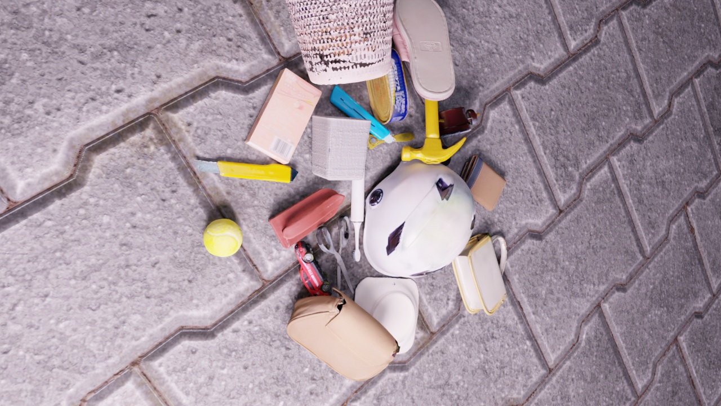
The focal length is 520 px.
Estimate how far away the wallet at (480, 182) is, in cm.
120.0
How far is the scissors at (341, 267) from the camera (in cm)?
100.9
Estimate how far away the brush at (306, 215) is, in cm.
96.1
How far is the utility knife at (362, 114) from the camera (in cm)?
102.8
